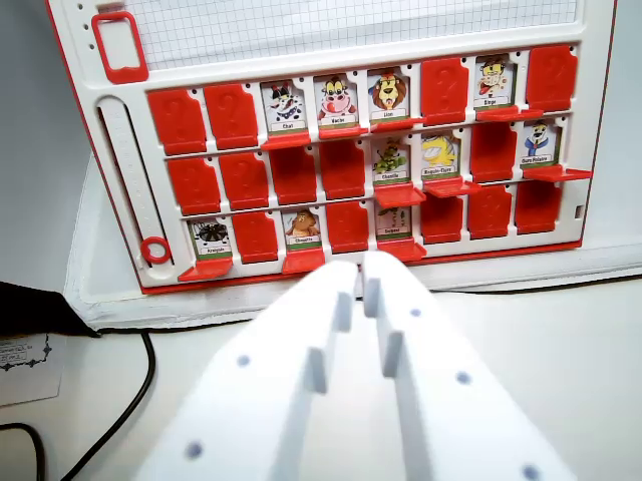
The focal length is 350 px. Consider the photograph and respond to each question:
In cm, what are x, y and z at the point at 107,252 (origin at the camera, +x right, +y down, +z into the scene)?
(-16.9, 1.9, 27.6)

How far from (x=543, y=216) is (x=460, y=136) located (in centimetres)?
8.5

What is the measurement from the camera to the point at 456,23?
20.1 cm

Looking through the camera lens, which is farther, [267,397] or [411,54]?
[411,54]

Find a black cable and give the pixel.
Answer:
(135, 401)

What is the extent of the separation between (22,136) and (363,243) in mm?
249

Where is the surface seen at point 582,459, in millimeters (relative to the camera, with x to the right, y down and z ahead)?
(160, 143, 210)

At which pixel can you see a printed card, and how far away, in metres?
[25, 366], 0.252 metres

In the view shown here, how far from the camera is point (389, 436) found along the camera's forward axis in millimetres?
224

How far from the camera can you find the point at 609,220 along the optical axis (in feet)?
0.853

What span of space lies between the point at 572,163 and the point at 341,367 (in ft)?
0.678

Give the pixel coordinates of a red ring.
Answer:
(155, 250)

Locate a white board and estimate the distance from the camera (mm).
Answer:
[120, 199], 227 mm

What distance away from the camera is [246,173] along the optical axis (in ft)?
0.738

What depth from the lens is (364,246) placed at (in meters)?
0.245

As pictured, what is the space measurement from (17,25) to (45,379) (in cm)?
25.4

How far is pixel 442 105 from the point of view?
0.215 m

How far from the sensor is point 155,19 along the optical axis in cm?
19.4

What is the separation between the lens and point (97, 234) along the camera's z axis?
0.926 feet

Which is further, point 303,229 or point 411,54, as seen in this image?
point 303,229

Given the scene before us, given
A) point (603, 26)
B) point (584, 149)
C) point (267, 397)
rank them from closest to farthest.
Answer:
1. point (267, 397)
2. point (603, 26)
3. point (584, 149)
